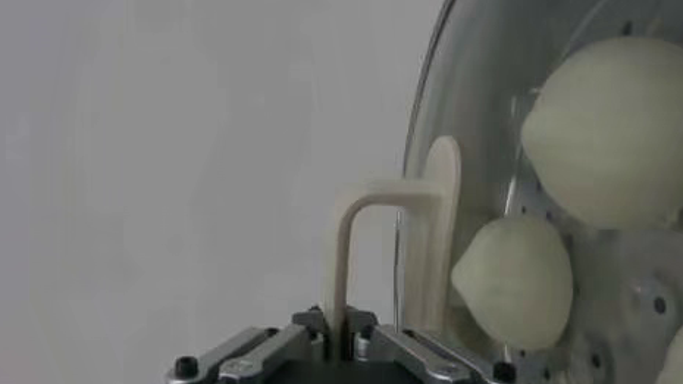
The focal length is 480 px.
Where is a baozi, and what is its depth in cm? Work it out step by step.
Position in the image: (623, 131)
Endpoints: (577, 218), (674, 44)
Size in pixels = sqrt((674 - 577)^2 + (218 - 44)^2) = 199 px
True size: about 7.0 cm
Distance = focal length * true size / size in pixels = 480 * 7.0 / 199 = 16.9 cm
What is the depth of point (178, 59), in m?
0.445
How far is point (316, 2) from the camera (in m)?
0.445
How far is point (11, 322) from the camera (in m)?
0.461
